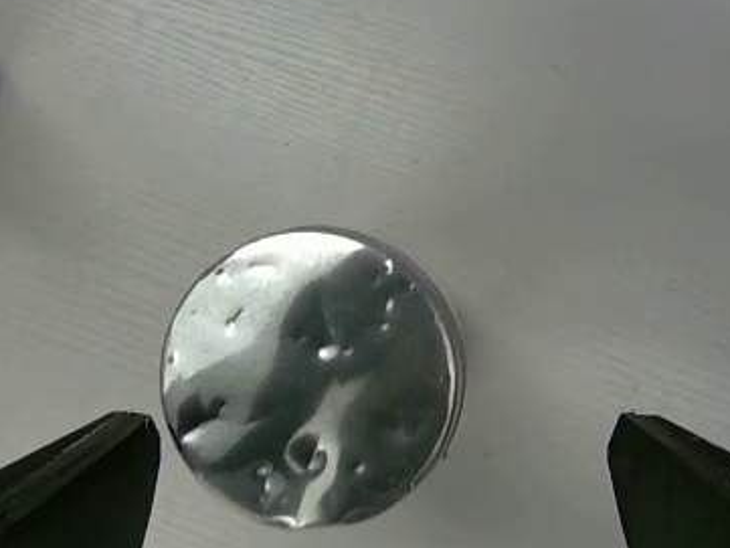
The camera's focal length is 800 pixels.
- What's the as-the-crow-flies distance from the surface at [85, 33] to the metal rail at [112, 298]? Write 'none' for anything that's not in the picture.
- none
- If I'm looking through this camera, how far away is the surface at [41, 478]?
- approximately 10.6 centimeters
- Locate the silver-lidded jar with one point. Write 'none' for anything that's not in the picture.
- [312, 377]
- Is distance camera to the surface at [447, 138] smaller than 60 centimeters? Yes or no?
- yes
